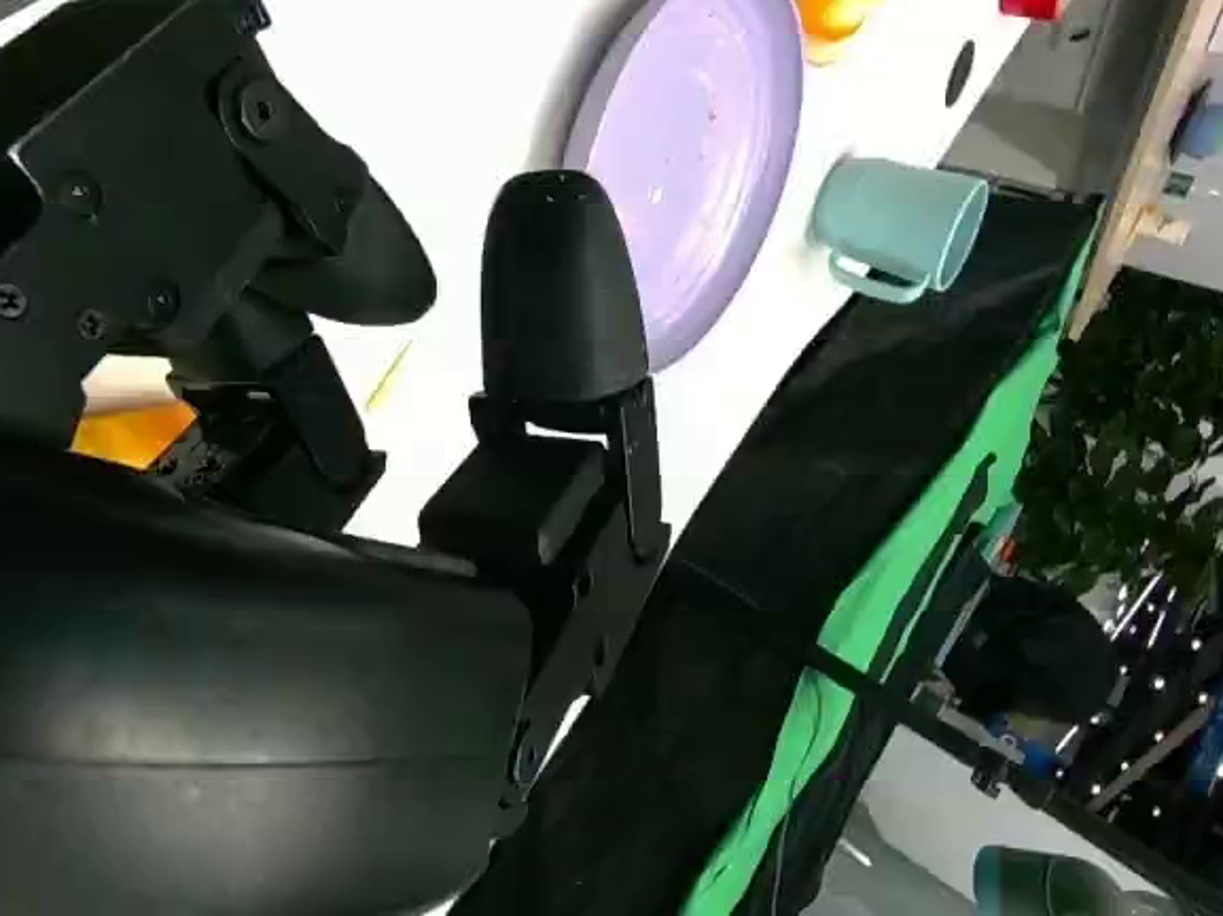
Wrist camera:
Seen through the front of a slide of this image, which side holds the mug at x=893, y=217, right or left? Right.
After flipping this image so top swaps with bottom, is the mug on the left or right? Right.
